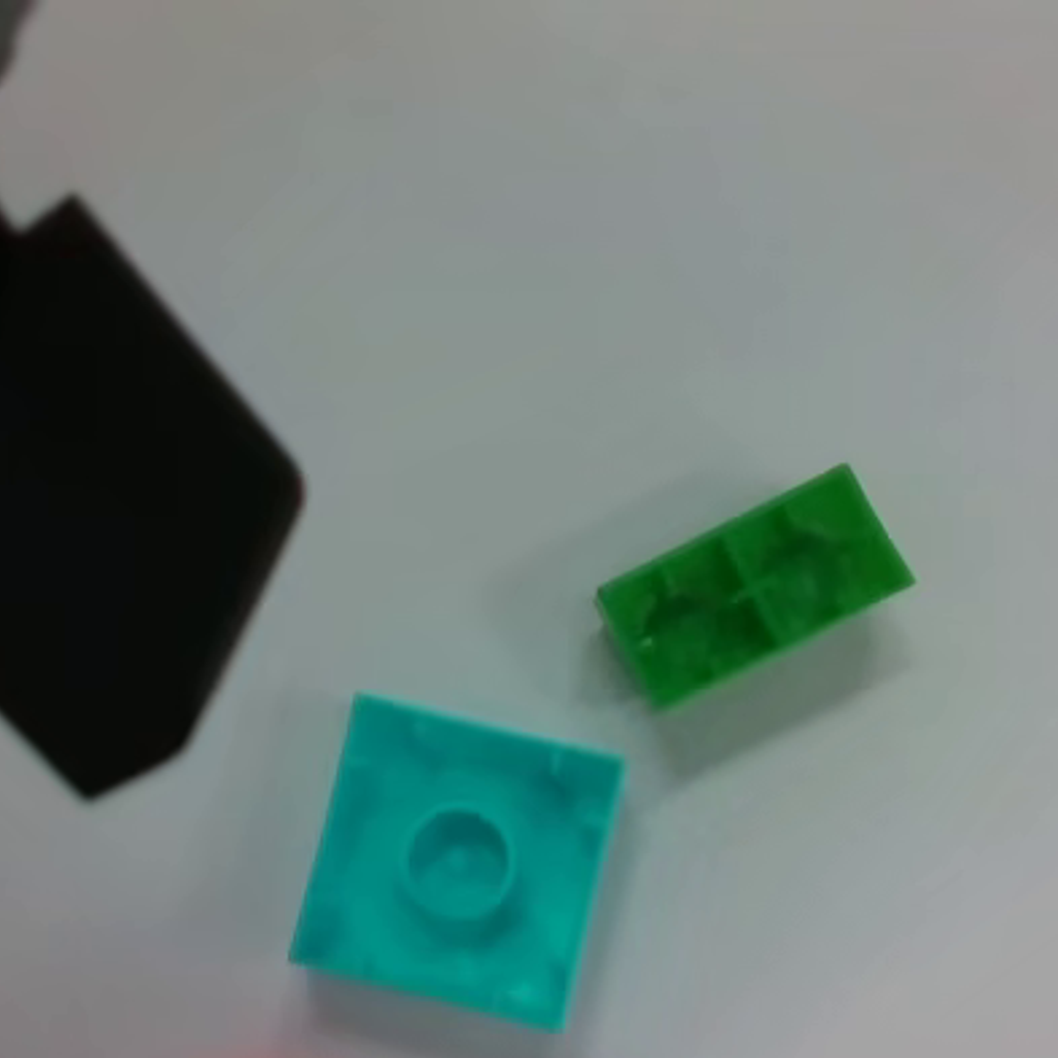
Does nudging the teal square block at [467, 833] on its right side, as the camera sees it, move it farther or closer, relative to the green block at [808, 558]?
Answer:
farther
If the camera were centred on the teal square block at [467, 833] and should pan to centre the green block at [808, 558], which pan direction would be an error, right or left?
Answer:
left
